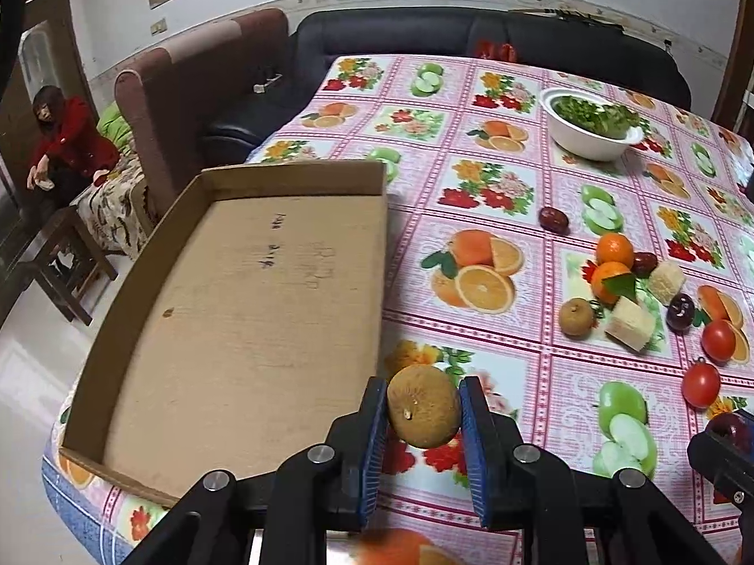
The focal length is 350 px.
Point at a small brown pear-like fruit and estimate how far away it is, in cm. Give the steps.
Location: (422, 397)
Edges: (420, 364), (427, 448)
Apparent span = sqrt((427 - 420)^2 + (448 - 364)^2) = 84 px
True span: about 2.8 cm
Depth = focal length * true span / apparent span = 350 * 2.8 / 84 = 11.7 cm
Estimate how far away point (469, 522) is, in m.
0.160
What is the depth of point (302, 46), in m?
1.257
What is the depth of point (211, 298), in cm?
24.5
